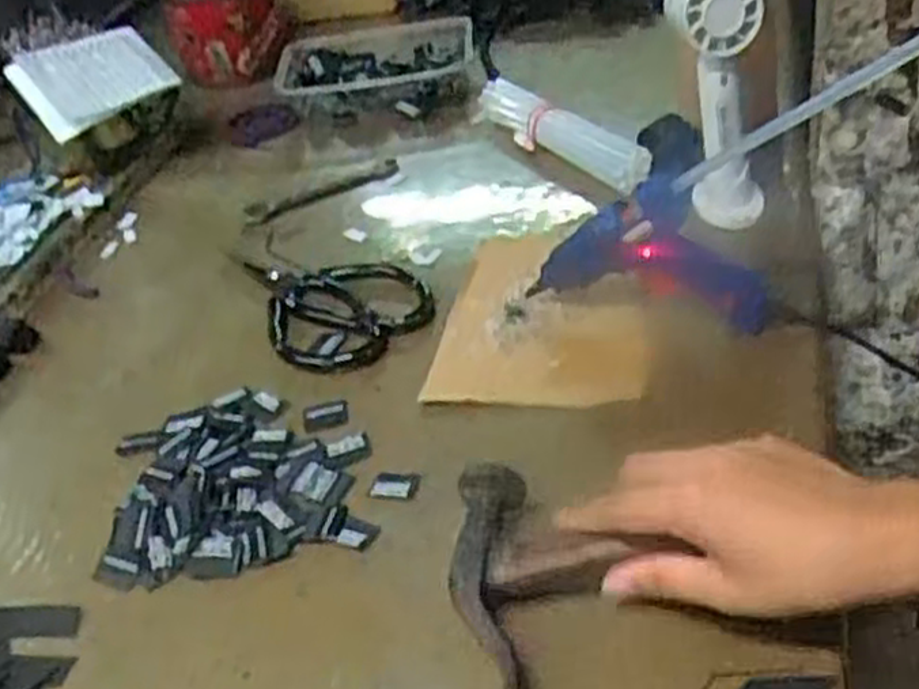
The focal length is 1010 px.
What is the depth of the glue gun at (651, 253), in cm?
58.2
